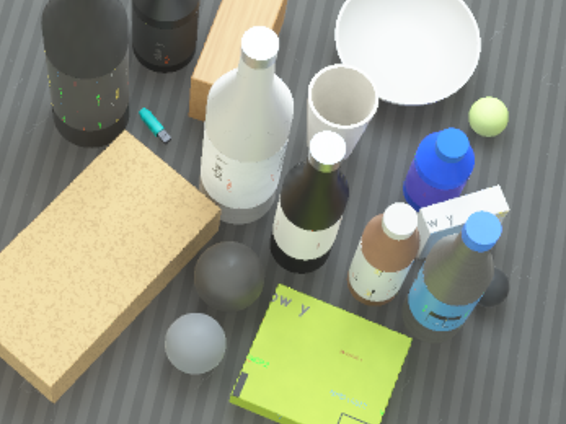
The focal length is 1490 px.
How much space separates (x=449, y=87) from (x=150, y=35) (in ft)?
1.005

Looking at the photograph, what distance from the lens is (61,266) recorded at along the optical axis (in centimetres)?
136.0

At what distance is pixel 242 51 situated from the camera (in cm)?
119.1

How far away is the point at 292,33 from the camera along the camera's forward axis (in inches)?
60.51

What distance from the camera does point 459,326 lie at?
4.579 ft

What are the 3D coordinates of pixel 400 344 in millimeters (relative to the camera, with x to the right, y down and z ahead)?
(110, 125, 1392)

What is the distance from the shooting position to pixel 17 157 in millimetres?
1459

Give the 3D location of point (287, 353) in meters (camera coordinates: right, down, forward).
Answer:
(0.005, 0.131, 1.379)

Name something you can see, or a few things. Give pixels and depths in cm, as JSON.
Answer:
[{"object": "bottle", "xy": [384, 255], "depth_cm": 132.0}, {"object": "ball", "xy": [194, 343], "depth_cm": 134.6}]

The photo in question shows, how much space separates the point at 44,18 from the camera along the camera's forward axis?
1299mm

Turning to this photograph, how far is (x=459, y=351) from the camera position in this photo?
4.673ft

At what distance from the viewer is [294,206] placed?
1.308 meters

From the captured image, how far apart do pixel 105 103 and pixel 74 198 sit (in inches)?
3.66

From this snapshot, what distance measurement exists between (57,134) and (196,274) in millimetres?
216

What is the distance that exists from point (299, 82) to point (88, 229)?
0.930 ft
